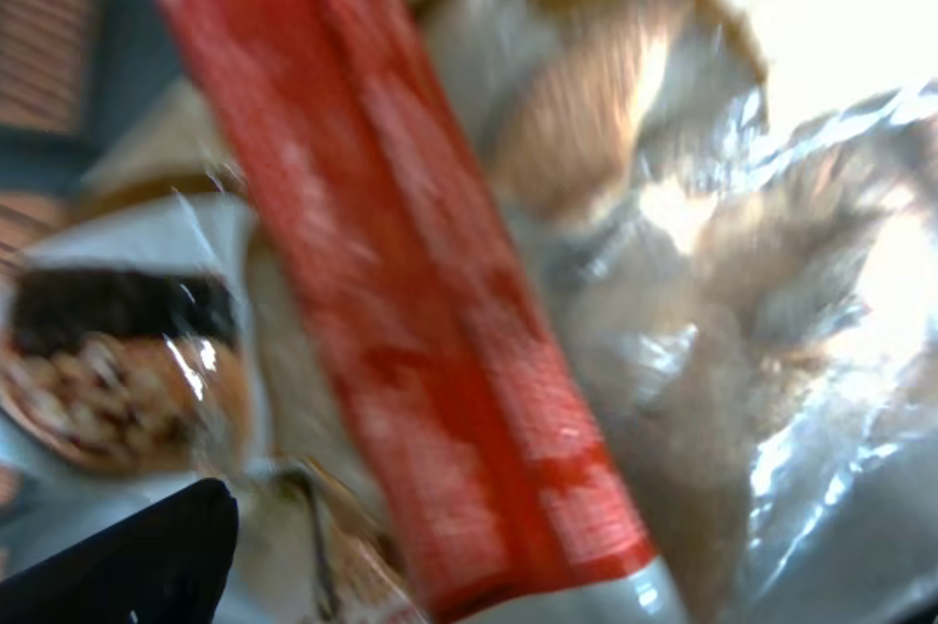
With depth held fixed, what translation aligns the gripper with the packet picturing nuts located at (x=108, y=361)? Tell me briefly.
Answer: Go 0.078 m to the left and 0.017 m up.
Depth to the packet picturing nuts located at (x=108, y=361), please. Tell me briefly.
Answer: Maybe 0.106 m.
